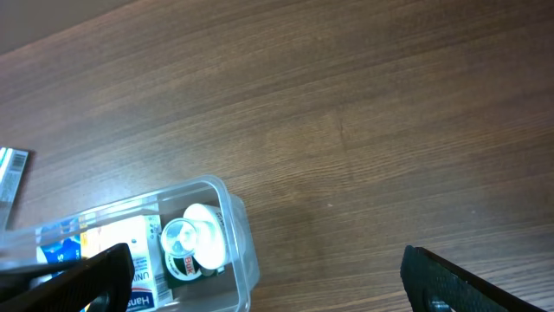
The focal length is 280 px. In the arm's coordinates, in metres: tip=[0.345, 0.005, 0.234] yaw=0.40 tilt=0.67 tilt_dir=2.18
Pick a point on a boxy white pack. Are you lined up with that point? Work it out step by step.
Boxy white pack: pixel (135, 230)
Spot straight below the gripper: (308, 231)
Gap right in the image ≈ -0.197 m
Gap up in the image ≈ -0.001 m
Image right, in the arm's axes = (cos(yaw), sin(yaw)) = (cos(0.40), sin(0.40)) = (0.921, 0.389)
Image up, in the arm's axes = (-sin(yaw), cos(yaw)) = (-0.389, 0.921)
Move = gap right × image right + gap up × image up = -0.197 × (0.921, 0.389) + (-0.001) × (-0.389, 0.921) = (-0.181, -0.078) m
Target = tip + move = (0.345, 0.005) + (-0.181, -0.078) = (0.164, -0.073) m
Distance to move = √((-0.181)² + (-0.078)²) = 0.197 m
Lined up (within 0.02 m)? 0.197 ≥ 0.02, so no
